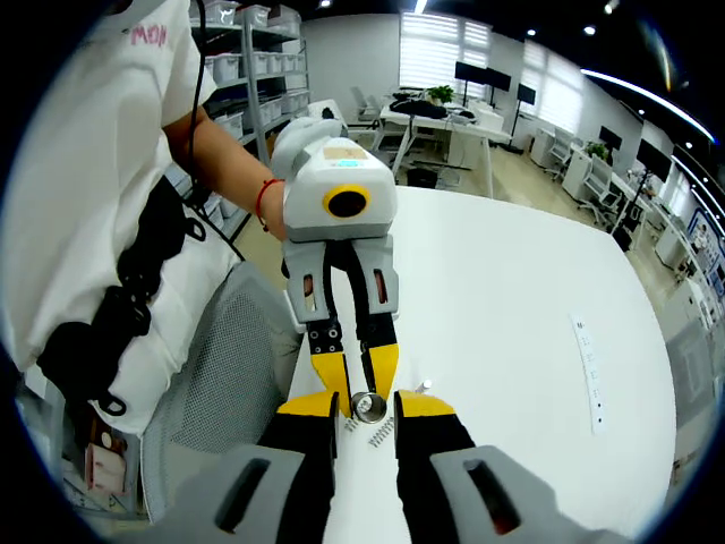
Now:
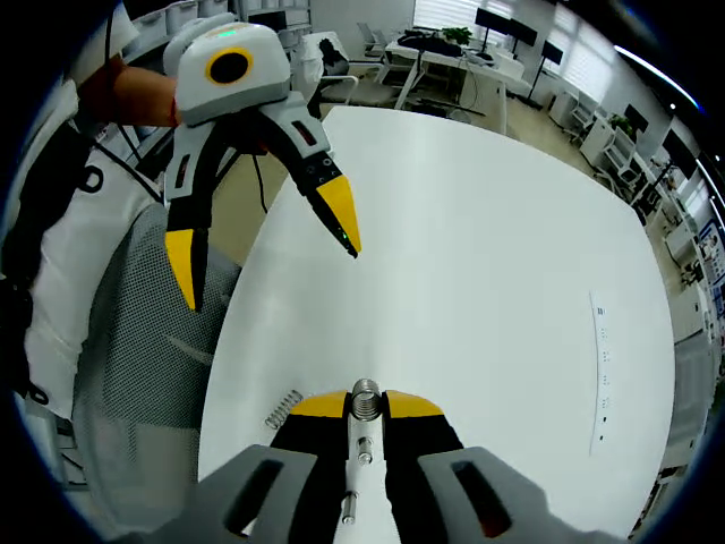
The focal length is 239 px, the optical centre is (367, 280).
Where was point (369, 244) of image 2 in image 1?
[403, 297]
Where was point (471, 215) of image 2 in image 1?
[471, 270]
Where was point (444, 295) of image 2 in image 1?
[459, 327]
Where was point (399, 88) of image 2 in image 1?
[394, 153]
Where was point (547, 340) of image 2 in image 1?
[537, 350]
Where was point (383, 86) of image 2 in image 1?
[379, 152]
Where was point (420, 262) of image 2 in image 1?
[440, 307]
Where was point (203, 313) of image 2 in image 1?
[277, 352]
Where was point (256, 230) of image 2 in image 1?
hidden
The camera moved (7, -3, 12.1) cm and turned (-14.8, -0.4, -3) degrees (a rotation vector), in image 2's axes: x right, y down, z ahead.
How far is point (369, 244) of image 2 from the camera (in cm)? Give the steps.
In image 1: (403, 297)
Lens distortion: small
Corrected for the turn = (403, 297) rotated by (14.8, 0.4, 3) degrees = (406, 237)
Disparity in x = 406 - 369 = 37 px
Pixels from centre = 406 - 367 = 39 px
Depth = (focal length × move right - pixels from centre × move ahead) / disparity = (239 × 7 - 39 × 12.1) / 37 = (1673 - 471.9) / 37 = 1201.1 / 37 = 32.5 cm
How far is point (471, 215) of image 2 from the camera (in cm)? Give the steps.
In image 1: (471, 270)
Lens distortion: too large to triangulate
Depth ≈ 34.6 cm
